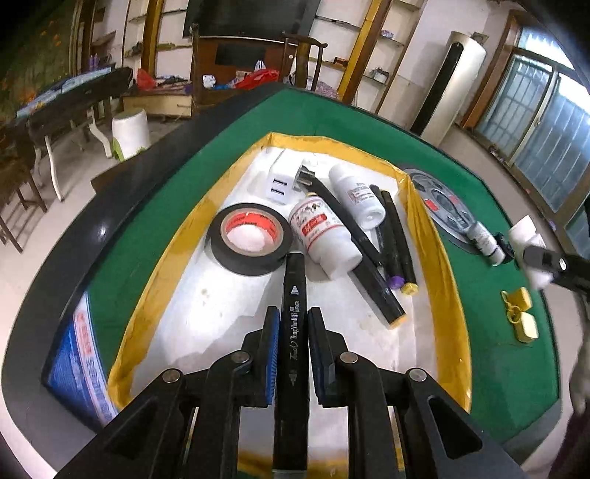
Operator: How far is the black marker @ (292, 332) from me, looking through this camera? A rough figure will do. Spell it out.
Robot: Eleven centimetres.
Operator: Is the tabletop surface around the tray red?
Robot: No, it's green.
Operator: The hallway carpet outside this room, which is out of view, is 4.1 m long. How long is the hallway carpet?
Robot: The hallway carpet is 4.1 m long.
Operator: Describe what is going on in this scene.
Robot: A black gripper holds a black marker over a white tray with a yellow rim, which sits on a green and black table. The tray also holds a roll of black tape, white bottles and more markers. Behind the table are shelves, chairs and a large window.
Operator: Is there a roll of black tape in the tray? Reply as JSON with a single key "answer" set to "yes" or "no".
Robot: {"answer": "yes"}
